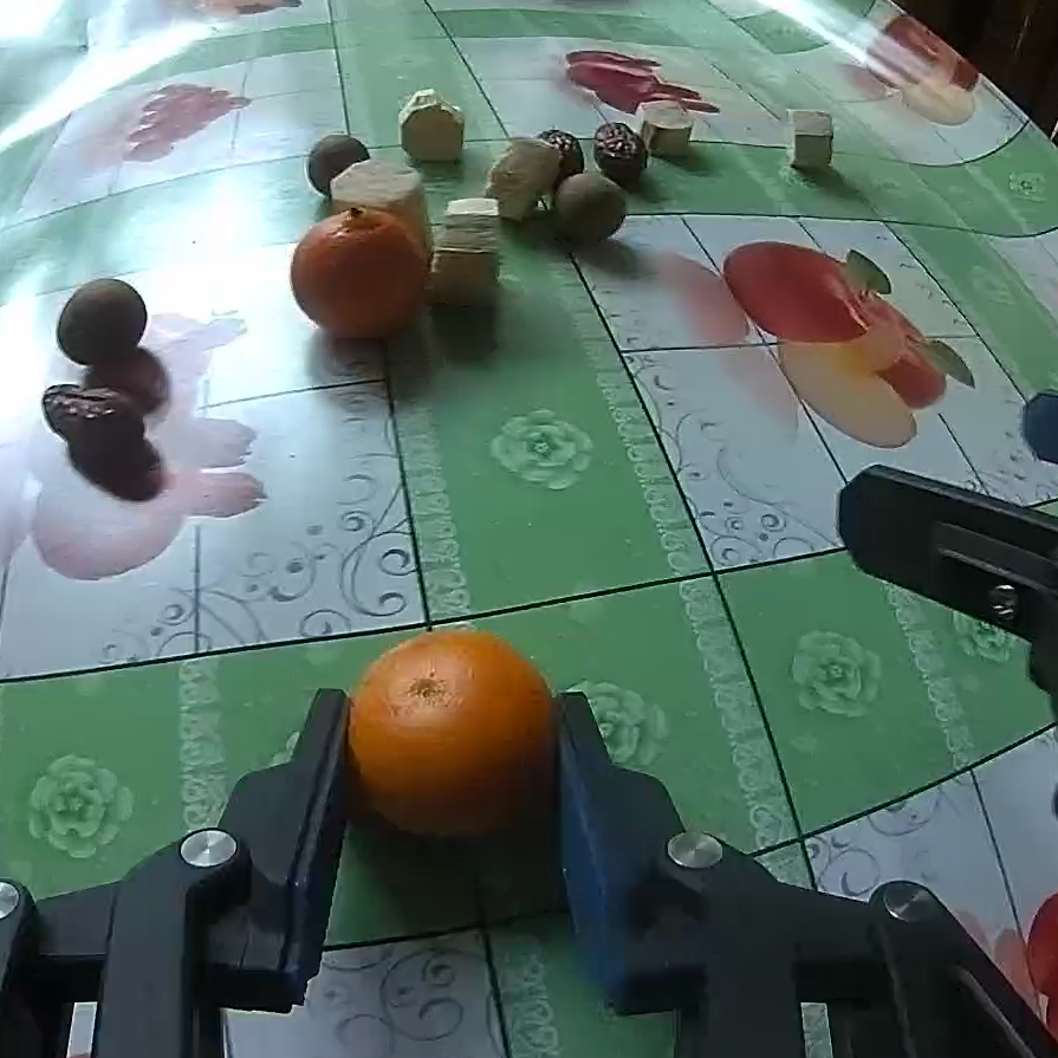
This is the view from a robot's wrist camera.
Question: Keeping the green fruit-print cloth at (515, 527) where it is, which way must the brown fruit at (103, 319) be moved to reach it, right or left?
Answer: right

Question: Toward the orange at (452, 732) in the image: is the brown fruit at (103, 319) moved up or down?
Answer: down

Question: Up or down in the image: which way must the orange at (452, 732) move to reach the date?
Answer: up

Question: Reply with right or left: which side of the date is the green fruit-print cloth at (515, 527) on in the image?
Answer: right

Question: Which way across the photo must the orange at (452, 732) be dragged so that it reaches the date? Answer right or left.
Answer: left

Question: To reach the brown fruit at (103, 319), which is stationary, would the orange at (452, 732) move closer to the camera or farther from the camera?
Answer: farther

